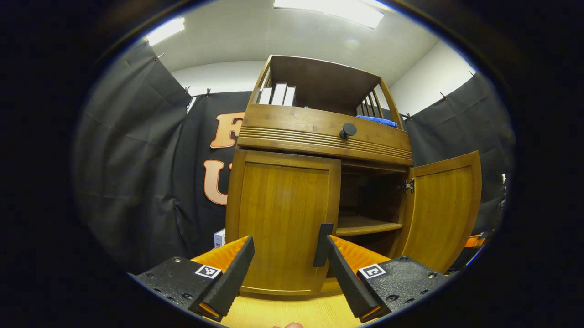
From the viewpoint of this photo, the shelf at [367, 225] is 0.412 meters away.
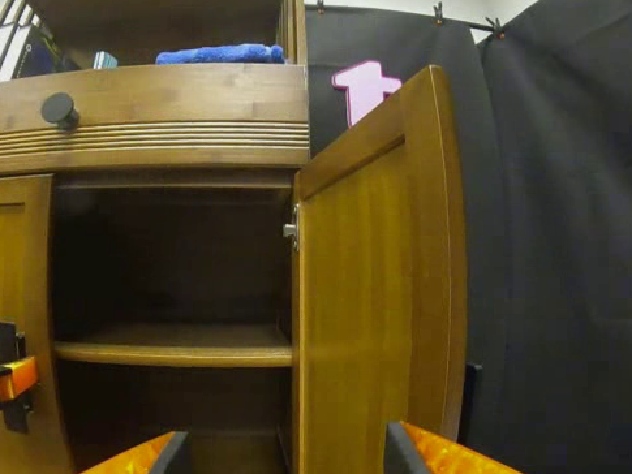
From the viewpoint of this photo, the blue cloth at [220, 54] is 0.465 meters away.
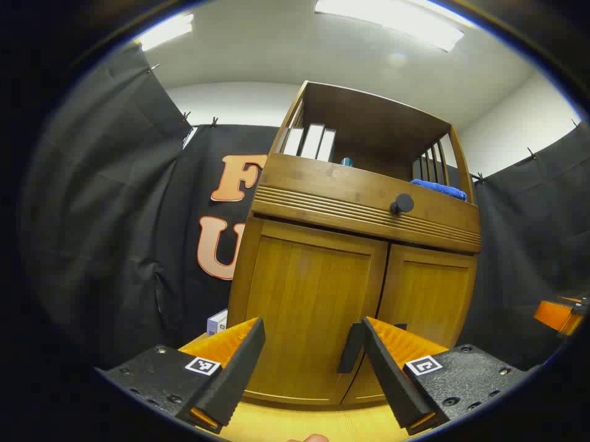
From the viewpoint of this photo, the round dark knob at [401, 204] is 0.328 meters away.
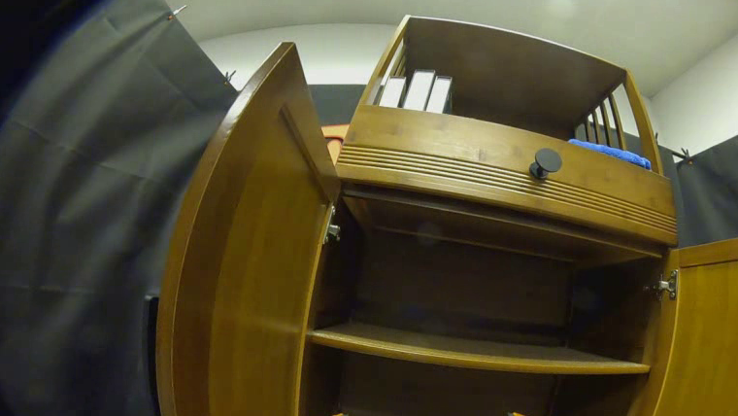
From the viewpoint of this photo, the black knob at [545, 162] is 0.348 meters away.
